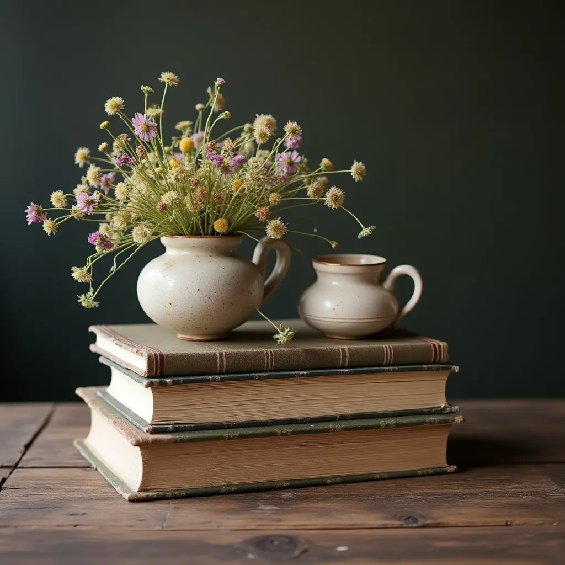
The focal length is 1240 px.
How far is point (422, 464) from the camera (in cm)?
85.3
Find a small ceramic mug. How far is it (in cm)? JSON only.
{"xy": [355, 296], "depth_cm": 85.5}
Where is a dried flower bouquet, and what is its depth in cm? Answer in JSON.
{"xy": [187, 182], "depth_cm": 82.7}
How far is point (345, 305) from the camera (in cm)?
85.3
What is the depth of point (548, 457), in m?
0.874
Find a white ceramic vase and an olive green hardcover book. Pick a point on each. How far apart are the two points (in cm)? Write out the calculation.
White ceramic vase: at (208, 284), depth ≈ 82.9 cm
Olive green hardcover book: at (259, 452), depth ≈ 81.2 cm
Offset across the image ≈ 11.5 cm
Depth offset = 82.9 − 81.2 = 1.7 cm
Straight-line distance = √(offset across the image² + depth offset²) = √(11.5² + 1.7²) = 11.6 cm
